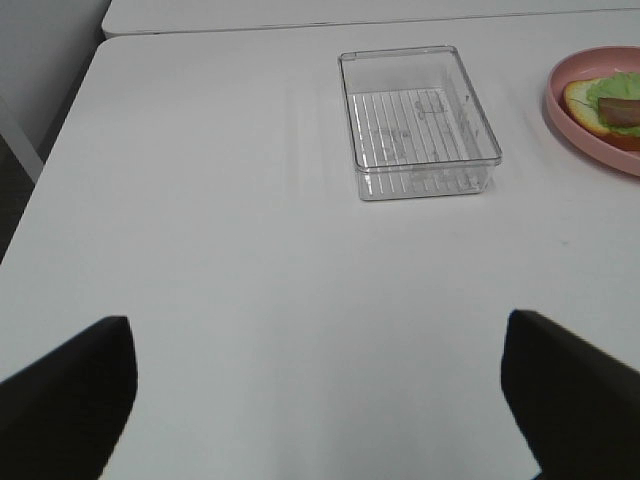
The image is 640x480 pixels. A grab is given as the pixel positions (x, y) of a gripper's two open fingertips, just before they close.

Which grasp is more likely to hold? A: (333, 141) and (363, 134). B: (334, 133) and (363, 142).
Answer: A

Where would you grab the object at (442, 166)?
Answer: [[442, 118], [489, 112]]

